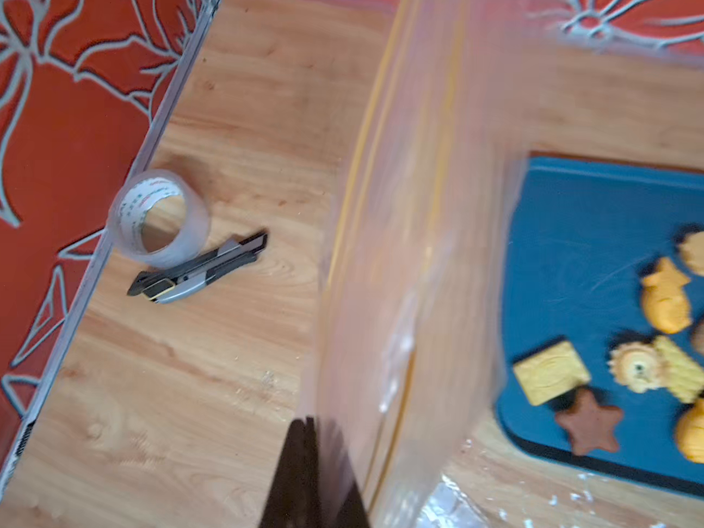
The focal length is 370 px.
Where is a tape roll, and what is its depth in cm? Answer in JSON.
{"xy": [155, 184], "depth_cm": 40.0}
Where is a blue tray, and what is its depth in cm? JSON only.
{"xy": [601, 216], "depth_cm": 36.6}
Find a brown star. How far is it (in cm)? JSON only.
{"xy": [590, 421], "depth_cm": 30.7}
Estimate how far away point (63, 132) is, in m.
0.38
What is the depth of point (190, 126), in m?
0.46
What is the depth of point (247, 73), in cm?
47.0
